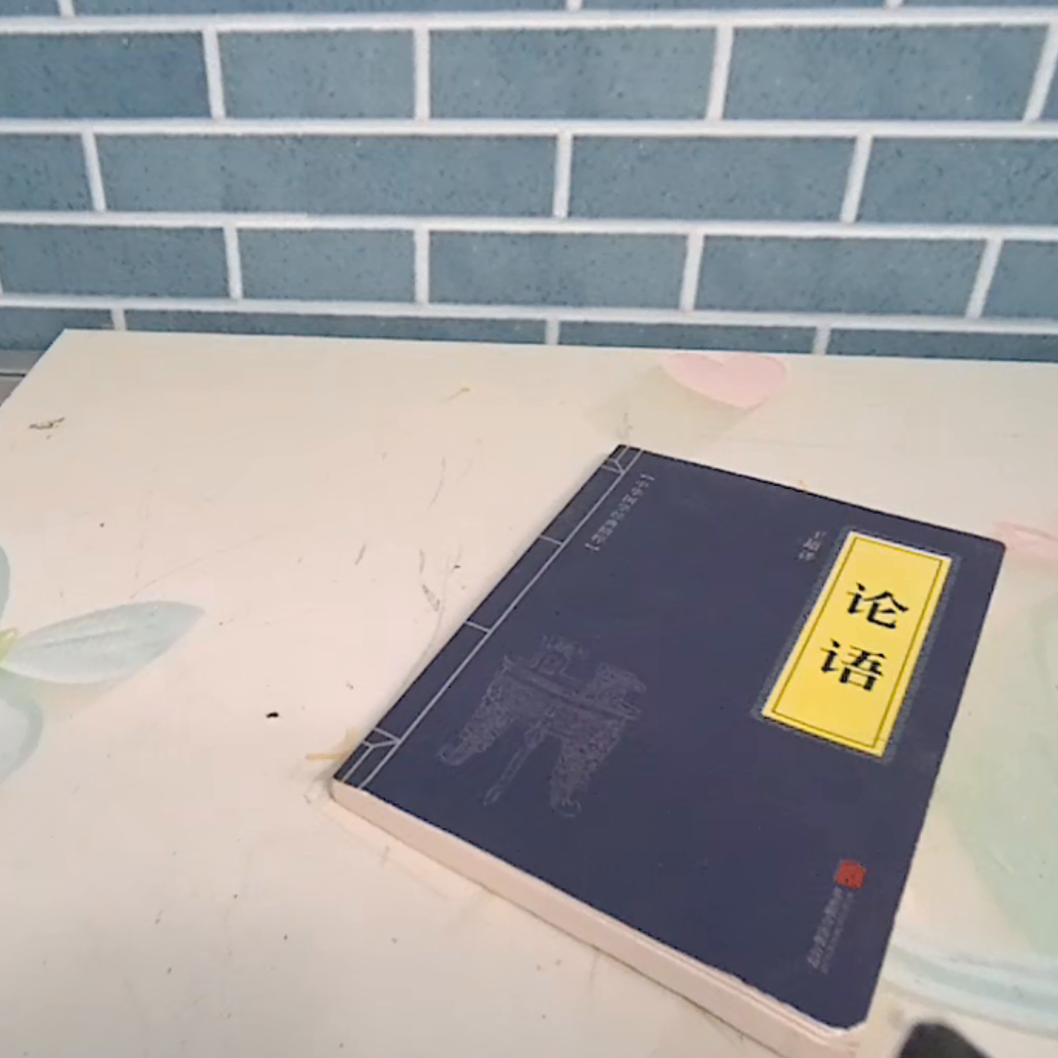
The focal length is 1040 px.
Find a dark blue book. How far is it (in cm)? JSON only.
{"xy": [663, 745], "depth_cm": 26.8}
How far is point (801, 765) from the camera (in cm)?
26.1
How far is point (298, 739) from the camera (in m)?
0.284
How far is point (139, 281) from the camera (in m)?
0.515
